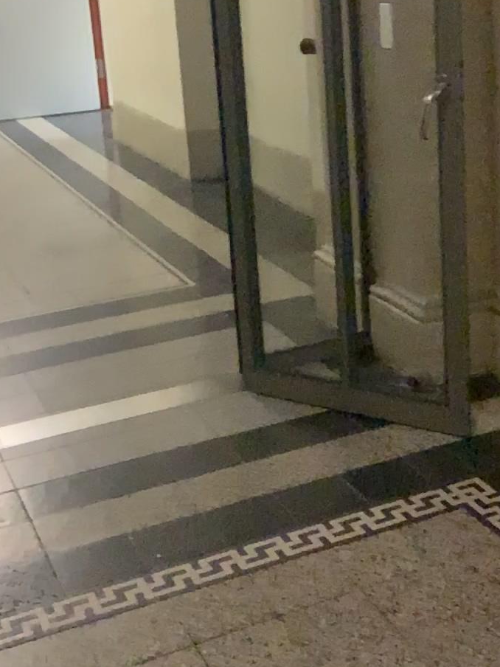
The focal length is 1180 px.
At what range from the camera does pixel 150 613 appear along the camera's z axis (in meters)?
2.76

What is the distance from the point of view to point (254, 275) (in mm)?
4914

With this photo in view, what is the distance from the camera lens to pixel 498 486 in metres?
3.18

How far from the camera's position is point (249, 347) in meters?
4.00

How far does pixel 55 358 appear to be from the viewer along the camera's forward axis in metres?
4.30

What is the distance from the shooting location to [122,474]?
134 inches

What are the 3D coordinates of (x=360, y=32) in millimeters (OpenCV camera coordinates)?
(363, -999, 3823)

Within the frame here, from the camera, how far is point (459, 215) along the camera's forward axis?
325cm

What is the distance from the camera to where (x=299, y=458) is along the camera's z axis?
3433mm

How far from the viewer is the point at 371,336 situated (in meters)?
4.10
